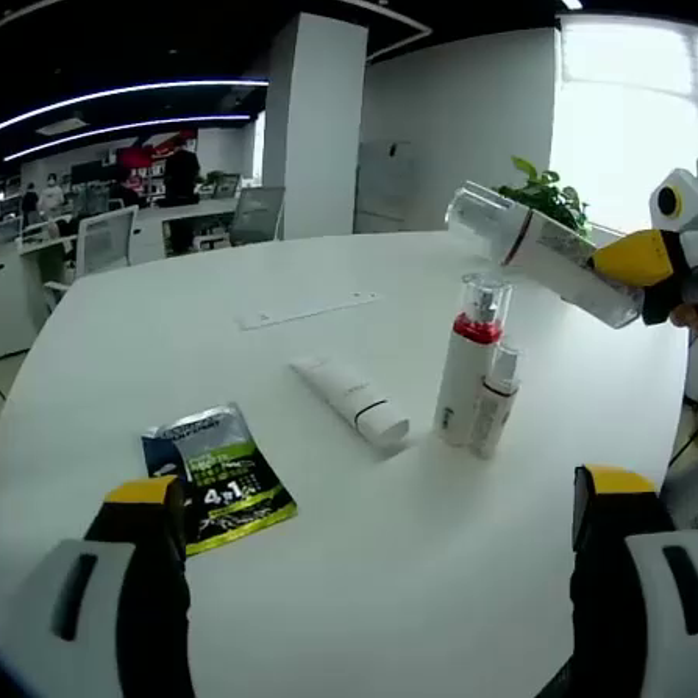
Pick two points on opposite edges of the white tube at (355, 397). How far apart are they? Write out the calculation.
True size ≈ 4.4 cm
Opposite edges: (339, 415), (368, 384)
Size in the image = √((368 - 339)² + (415 - 384)²) = 42 px
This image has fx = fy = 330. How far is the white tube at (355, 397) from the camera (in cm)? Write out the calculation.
Distance from the camera = focal length · true size / size in the image = 330 · 4.4 / 42 = 34.6 cm
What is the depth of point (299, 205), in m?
2.729
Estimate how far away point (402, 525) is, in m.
0.226
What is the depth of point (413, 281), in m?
0.761
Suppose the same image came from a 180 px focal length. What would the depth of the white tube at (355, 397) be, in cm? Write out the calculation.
Distance from the camera = focal length · true size / size in the image = 180 · 4.4 / 42 = 18.9 cm
